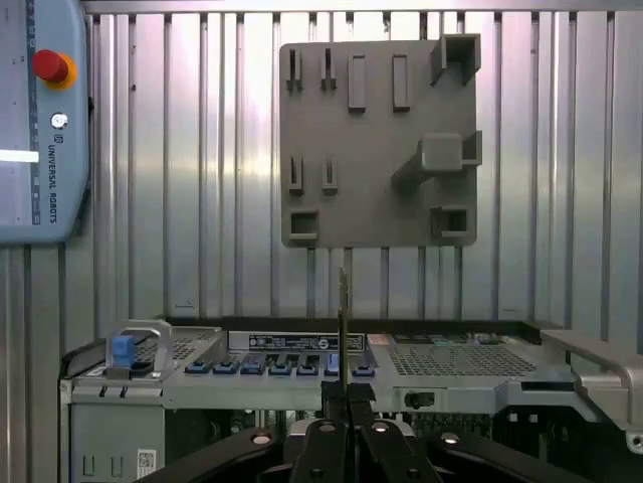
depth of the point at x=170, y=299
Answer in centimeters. 43.7
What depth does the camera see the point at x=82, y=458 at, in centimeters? 27.2
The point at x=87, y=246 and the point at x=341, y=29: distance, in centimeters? 36.6
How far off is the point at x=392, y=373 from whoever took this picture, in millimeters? 289
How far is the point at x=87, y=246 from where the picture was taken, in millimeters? 439
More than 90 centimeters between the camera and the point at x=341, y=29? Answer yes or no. No
